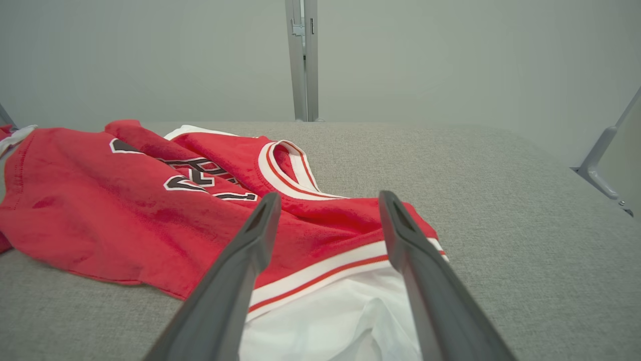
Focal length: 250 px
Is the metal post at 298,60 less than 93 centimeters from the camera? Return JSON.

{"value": true}

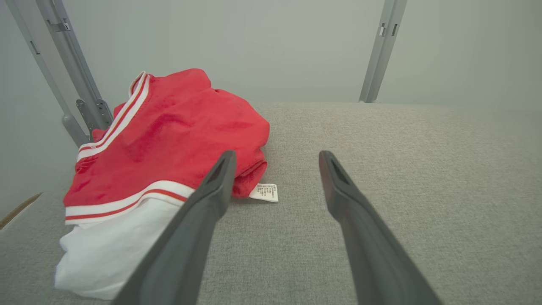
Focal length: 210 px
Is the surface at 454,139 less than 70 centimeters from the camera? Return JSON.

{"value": true}

